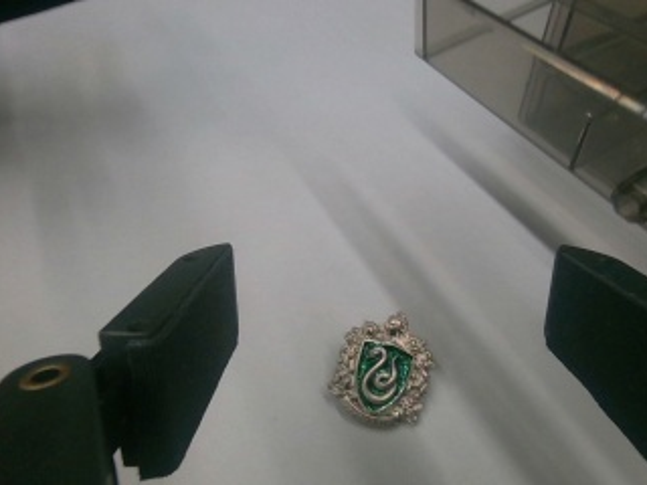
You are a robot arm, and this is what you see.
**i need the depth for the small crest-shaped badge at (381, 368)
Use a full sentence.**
From the viewpoint of this photo, the small crest-shaped badge at (381, 368) is 0.153 m away.

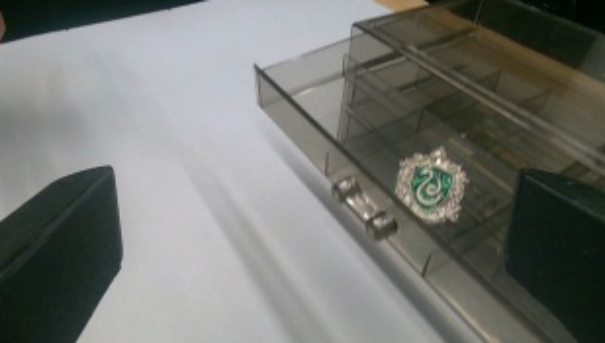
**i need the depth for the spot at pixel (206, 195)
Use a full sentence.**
From the viewpoint of this photo, the spot at pixel (206, 195) is 0.307 m away.

